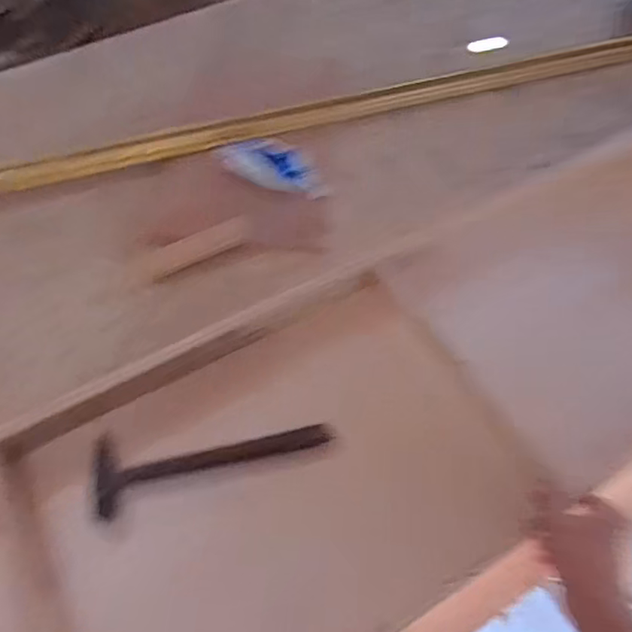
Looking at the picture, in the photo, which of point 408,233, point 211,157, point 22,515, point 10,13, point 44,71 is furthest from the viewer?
point 10,13

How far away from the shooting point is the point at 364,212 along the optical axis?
2.722 ft

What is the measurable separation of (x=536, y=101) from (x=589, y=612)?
31.90 inches

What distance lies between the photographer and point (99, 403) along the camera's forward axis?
0.648 m

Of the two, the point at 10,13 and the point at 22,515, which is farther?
the point at 10,13

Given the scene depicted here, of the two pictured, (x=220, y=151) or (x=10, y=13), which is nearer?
(x=220, y=151)

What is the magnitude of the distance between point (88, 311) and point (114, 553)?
1.074 feet

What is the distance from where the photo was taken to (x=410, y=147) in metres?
0.846

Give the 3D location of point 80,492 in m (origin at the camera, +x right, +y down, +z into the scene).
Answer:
(-0.267, 0.200, 0.606)

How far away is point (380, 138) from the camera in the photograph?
863 mm

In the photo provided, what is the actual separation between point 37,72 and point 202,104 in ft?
1.006

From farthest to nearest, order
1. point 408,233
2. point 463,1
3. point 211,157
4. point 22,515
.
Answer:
1. point 463,1
2. point 211,157
3. point 408,233
4. point 22,515

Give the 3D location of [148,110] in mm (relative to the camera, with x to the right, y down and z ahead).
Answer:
(-337, -414, 1073)

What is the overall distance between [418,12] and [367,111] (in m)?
0.393

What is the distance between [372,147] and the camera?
0.857 m

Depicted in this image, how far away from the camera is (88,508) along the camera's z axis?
23.72 inches

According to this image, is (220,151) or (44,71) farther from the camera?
(44,71)

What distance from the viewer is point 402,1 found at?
3.716ft

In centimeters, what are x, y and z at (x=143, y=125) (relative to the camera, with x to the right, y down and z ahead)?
(-34.8, -38.5, 107.6)

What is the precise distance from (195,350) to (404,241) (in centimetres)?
34.6

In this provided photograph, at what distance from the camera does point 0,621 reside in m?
0.550

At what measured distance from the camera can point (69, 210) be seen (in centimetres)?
85.0

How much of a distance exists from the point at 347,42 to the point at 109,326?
2.593 feet
